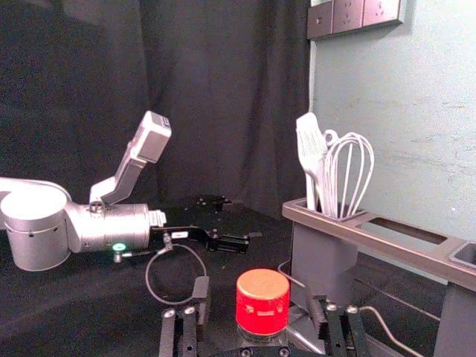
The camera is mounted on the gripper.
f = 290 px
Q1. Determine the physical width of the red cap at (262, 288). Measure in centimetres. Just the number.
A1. 2.7

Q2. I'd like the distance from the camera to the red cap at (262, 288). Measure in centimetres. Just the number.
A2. 15.4

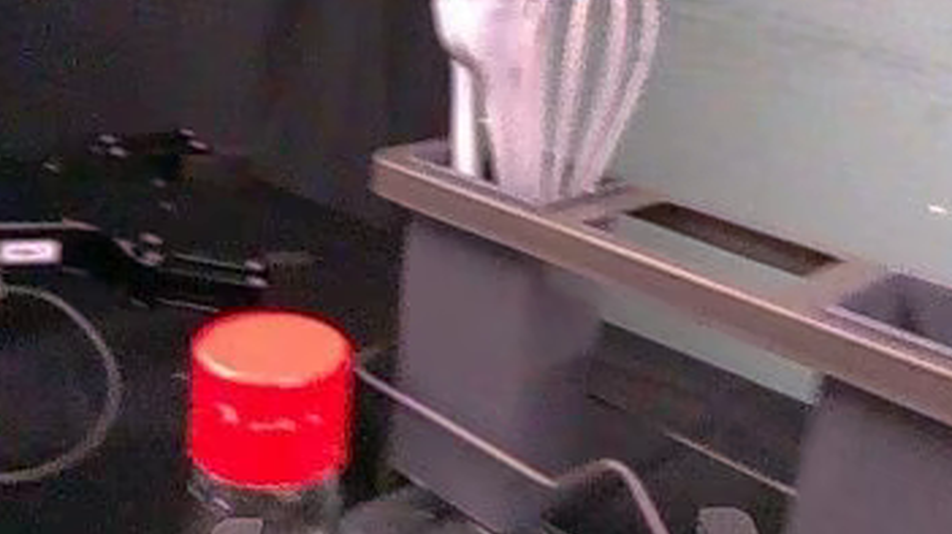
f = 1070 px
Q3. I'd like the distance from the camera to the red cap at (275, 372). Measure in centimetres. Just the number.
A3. 18.9

